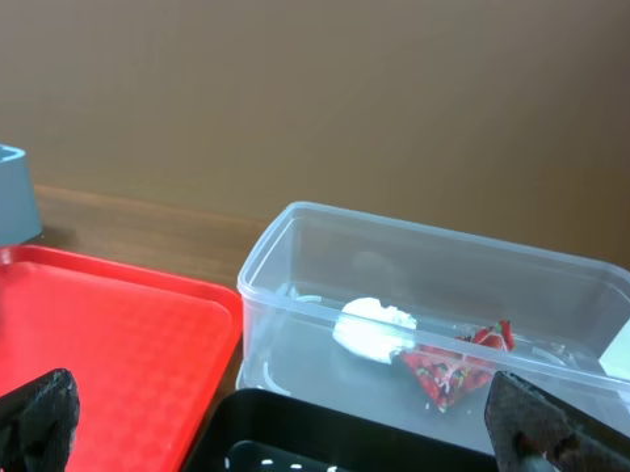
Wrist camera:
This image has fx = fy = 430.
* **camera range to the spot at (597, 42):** 19.3 inches
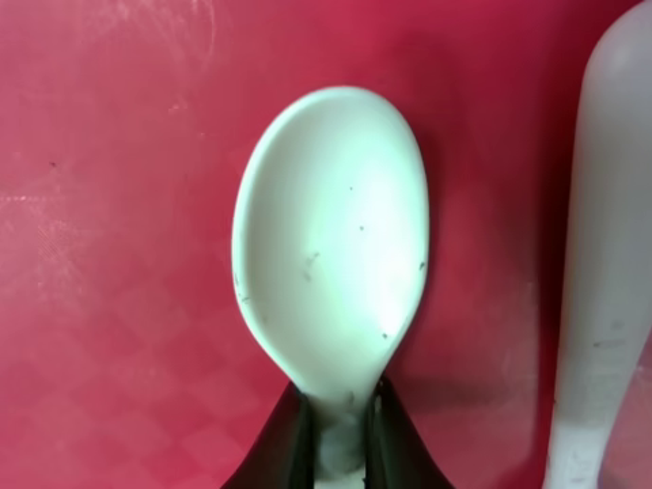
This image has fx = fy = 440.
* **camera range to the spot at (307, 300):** 3.2 inches
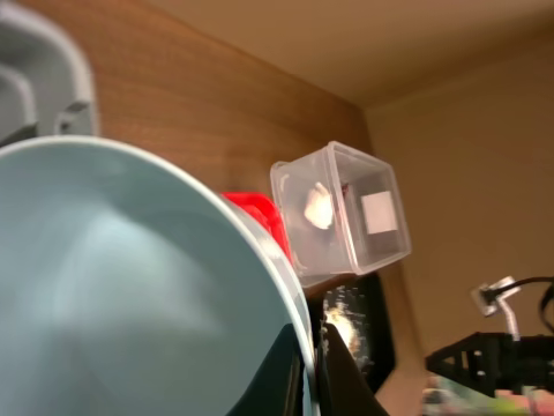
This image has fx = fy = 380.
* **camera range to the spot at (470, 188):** 33.4 inches
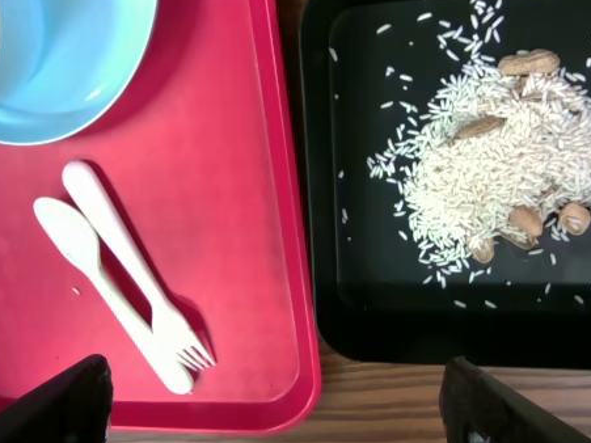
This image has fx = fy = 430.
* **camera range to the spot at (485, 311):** 9.7 inches
